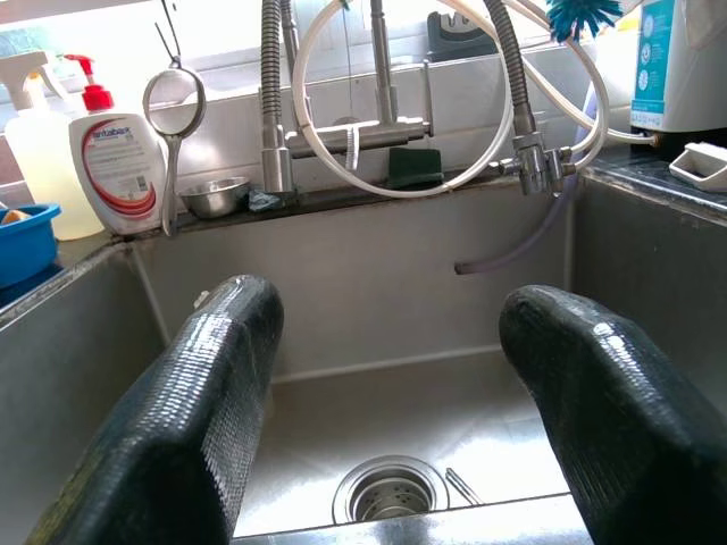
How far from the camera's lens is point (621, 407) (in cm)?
6.2

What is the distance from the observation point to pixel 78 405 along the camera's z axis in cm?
40.0

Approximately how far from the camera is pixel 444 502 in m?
0.405

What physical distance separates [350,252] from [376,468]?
0.237 metres

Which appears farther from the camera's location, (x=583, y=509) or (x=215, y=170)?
(x=215, y=170)

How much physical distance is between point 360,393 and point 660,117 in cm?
44.0

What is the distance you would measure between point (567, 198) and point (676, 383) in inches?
19.47

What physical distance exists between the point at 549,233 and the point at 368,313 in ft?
0.777

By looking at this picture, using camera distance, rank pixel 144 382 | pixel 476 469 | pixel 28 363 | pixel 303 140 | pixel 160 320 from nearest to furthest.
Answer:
pixel 144 382
pixel 28 363
pixel 476 469
pixel 303 140
pixel 160 320

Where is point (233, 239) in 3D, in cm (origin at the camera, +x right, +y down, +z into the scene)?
(-15.4, -3.6, 53.3)

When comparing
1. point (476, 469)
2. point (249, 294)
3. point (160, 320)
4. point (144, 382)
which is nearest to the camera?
point (144, 382)

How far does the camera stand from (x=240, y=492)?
7.3 centimetres

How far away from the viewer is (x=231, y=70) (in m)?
0.592

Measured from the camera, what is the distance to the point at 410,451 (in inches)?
18.75

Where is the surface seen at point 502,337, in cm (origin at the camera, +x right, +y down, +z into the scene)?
(3.2, 1.6, 10.6)

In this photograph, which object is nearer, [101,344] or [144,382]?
[144,382]

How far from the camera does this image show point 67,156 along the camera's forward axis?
1.663 ft

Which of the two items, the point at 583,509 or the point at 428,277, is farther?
the point at 428,277

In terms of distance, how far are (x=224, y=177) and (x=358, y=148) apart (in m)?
0.171

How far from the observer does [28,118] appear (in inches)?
19.73

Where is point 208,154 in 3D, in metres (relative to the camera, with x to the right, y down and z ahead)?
(-0.187, -0.137, 0.545)

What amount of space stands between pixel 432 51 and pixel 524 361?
0.553m

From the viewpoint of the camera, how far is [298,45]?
477mm
